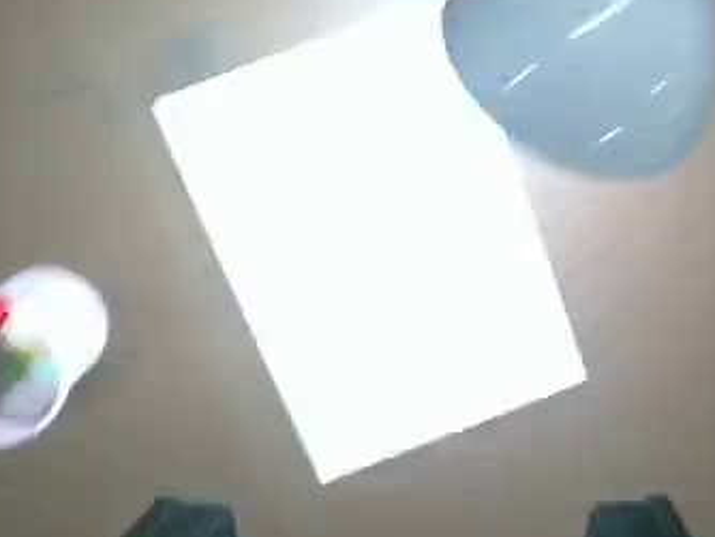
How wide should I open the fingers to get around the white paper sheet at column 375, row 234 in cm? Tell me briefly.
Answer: About 21.8 cm across.
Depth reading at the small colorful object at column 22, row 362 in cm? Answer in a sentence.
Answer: It's about 50.1 cm away.
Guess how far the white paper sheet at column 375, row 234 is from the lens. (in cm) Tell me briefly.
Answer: Estimated at 58.8 cm.
